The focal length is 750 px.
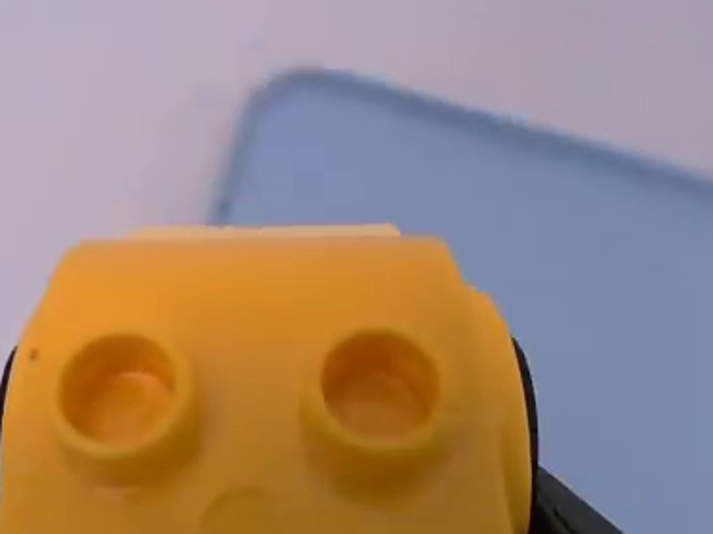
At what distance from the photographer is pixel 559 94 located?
355 millimetres

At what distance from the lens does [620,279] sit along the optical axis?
31.2cm

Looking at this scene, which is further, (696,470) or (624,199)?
(624,199)

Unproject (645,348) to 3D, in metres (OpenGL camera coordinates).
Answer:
(0.109, -0.031, -0.301)

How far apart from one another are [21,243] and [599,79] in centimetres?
27.1

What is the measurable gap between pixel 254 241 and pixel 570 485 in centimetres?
22.2

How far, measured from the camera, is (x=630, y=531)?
266 mm

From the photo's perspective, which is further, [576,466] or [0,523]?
[576,466]

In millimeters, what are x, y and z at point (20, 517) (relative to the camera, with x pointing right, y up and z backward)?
(-29, -22, -63)

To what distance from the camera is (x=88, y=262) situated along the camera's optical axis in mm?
75

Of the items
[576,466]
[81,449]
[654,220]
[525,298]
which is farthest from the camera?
[654,220]

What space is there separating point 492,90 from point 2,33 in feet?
0.710

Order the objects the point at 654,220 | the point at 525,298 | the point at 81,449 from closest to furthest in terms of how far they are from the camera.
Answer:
the point at 81,449, the point at 525,298, the point at 654,220

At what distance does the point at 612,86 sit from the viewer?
0.365 m

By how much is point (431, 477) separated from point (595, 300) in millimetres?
253

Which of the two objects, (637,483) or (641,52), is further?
(641,52)

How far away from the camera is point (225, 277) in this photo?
7.4cm

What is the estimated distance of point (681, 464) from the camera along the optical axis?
0.283 metres

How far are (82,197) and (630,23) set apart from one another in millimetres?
283

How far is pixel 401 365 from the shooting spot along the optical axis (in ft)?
0.232

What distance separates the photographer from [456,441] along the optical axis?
68mm

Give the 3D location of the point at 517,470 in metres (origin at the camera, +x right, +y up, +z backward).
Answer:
(0.015, -0.019, -0.074)

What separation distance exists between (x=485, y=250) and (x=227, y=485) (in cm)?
24.7
